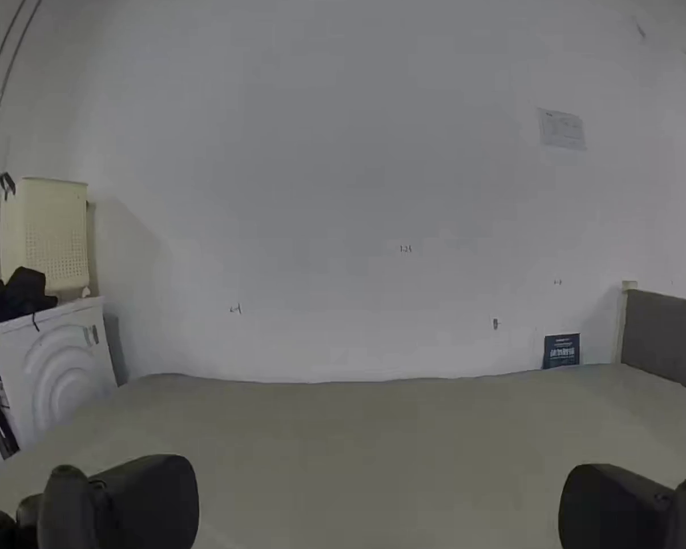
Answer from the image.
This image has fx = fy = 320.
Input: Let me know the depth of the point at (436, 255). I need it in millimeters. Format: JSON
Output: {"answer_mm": 1110}
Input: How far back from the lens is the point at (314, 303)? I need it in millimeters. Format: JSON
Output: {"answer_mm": 1155}
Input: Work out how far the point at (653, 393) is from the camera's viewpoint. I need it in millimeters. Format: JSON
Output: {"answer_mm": 626}
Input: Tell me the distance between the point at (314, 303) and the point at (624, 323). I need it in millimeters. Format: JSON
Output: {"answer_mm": 1250}
